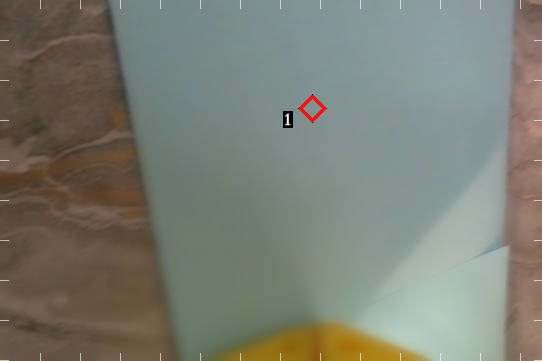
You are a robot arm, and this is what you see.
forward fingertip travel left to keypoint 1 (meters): 0.013
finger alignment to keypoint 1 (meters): left: 0.000; up: 0.049
